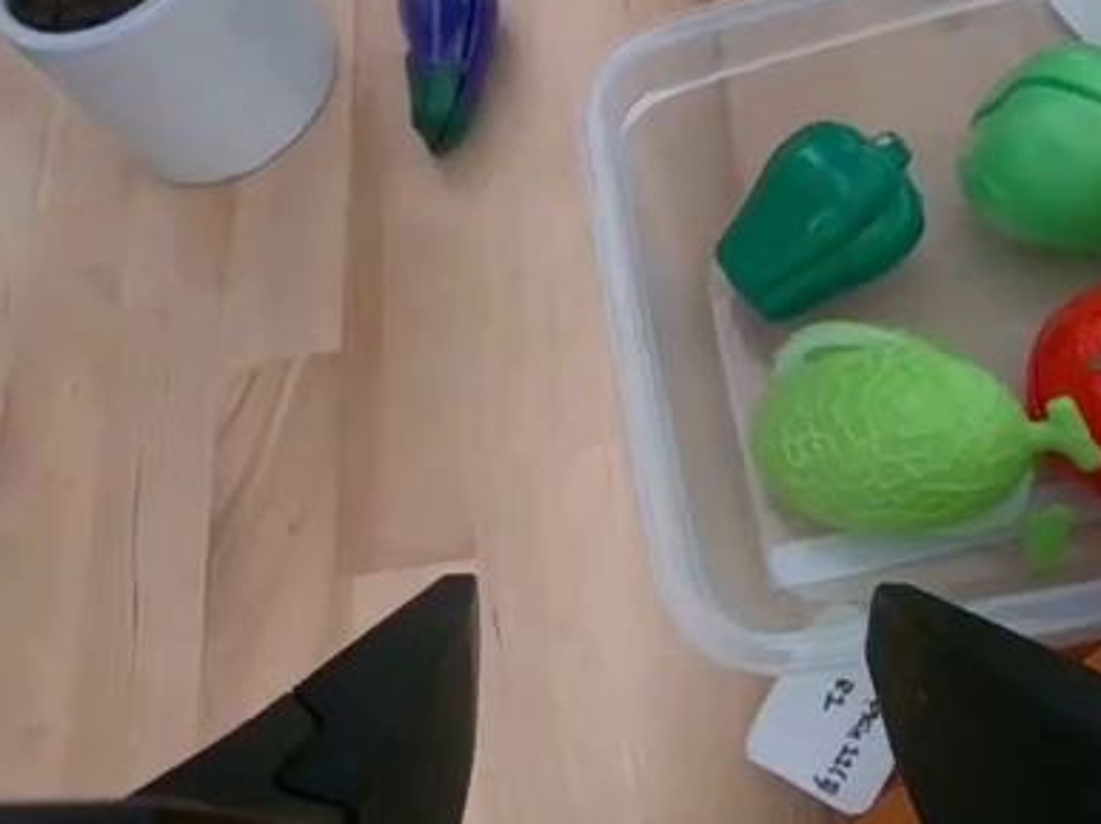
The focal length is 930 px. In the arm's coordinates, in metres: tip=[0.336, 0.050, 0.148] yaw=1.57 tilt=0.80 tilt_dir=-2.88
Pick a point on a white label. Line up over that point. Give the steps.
White label: at (817, 745)
Where the gripper would land: (758, 749)
Error right in the picture ≈ 0.014 m
Error up in the picture ≈ 0.000 m
Picture right, in the arm's axes = (cos(yaw), sin(yaw)) = (cos(1.57), sin(1.57)) = (0.001, 1.000)
Picture up, in the arm's axes = (-sin(yaw), cos(yaw)) = (-1.000, 0.001)
Move = error right × picture right + error up × picture up = 0.014 × (0.001, 1.000) + 0.000 × (-1.000, 0.001) = (0.000, 0.014) m
Goal = tip + move = (0.336, 0.050) + (0.000, 0.014) = (0.336, 0.064) m
Distance to move = √(0.000² + 0.014²) = 0.014 m
Lined up before moving (within 0.02 m)? 0.014 < 0.02, so yes
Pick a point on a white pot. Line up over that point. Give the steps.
White pot: at (201, 72)
Where the gripper would land: (758, 749)
Error right in the picture ≈ -0.166 m
Error up in the picture ≈ 0.218 m
Picture right, in the arm's axes = (cos(yaw), sin(yaw)) = (cos(1.57), sin(1.57)) = (0.001, 1.000)
Picture up, in the arm's axes = (-sin(yaw), cos(yaw)) = (-1.000, 0.001)
Move = error right × picture right + error up × picture up = -0.166 × (0.001, 1.000) + 0.218 × (-1.000, 0.001) = (-0.218, -0.166) m
Goal = tip + move = (0.336, 0.050) + (-0.218, -0.166) = (0.118, -0.116) m
Distance to move = √((-0.218)² + (-0.166)²) = 0.274 m
Lined up before moving (within 0.02 m)? 0.274 ≥ 0.02, so no
